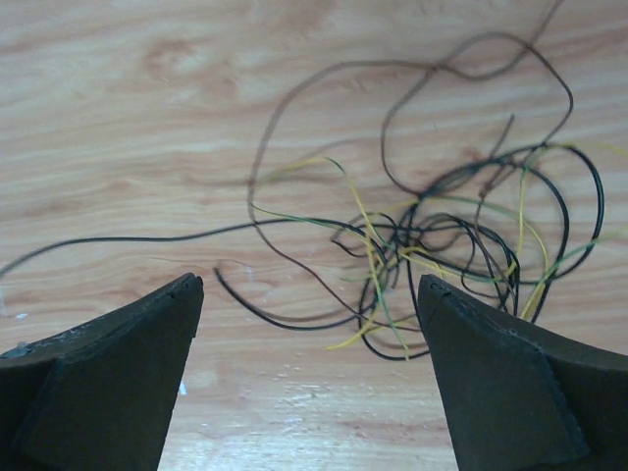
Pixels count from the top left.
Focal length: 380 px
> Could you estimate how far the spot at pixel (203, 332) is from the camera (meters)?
0.297 m
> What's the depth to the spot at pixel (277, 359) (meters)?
0.286 m
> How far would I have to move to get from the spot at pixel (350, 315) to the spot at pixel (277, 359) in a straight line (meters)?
0.065 m
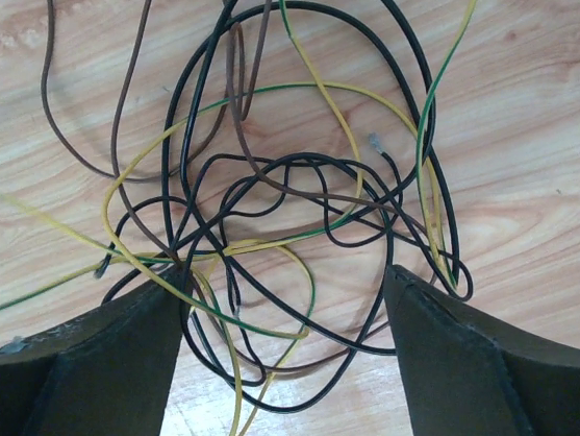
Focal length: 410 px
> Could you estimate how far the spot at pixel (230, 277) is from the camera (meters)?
0.177 m
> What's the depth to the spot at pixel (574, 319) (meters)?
0.174 m
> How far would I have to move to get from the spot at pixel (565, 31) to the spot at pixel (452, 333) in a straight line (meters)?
0.128 m
